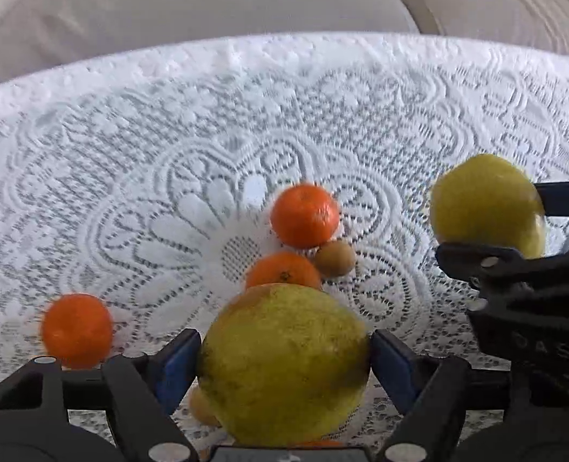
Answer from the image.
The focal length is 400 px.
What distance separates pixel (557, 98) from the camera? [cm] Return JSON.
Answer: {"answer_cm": 39.7}
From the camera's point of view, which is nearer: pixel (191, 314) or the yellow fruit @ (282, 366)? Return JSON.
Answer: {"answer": "yellow fruit @ (282, 366)"}
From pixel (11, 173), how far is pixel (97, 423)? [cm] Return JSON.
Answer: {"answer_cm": 25.4}
